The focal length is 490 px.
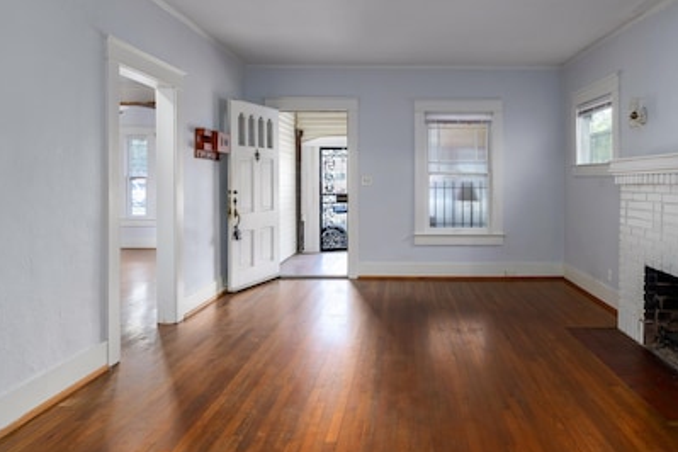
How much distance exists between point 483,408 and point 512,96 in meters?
4.38

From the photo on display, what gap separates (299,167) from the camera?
8.81m

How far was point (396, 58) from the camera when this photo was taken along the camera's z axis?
18.7ft

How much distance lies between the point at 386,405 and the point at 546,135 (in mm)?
4403

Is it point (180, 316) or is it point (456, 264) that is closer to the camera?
point (180, 316)

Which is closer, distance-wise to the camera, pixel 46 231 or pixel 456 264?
pixel 46 231

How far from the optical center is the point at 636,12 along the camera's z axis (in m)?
3.81

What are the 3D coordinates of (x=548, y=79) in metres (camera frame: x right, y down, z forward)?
(2.69, -1.89, 5.85)

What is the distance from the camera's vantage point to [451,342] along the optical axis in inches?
152

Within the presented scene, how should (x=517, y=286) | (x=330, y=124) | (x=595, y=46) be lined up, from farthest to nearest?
(x=330, y=124)
(x=517, y=286)
(x=595, y=46)

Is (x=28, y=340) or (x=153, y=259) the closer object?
(x=28, y=340)

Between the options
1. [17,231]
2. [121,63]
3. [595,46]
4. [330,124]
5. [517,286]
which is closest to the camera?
[17,231]

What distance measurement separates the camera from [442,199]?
6304 millimetres

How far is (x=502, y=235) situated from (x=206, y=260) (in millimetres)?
3488

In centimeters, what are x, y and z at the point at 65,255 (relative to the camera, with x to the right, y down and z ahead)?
(-160, 16, 327)

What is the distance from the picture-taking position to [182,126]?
4.73 m

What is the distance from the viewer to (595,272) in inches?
198

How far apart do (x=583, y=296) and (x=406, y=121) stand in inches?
117

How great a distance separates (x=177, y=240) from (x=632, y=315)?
3.95 metres

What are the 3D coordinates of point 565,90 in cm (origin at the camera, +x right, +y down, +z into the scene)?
(286, -170, 572)

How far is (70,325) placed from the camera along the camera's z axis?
11.0 ft

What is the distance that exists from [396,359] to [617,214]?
8.67ft

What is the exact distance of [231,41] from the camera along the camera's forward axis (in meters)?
5.32
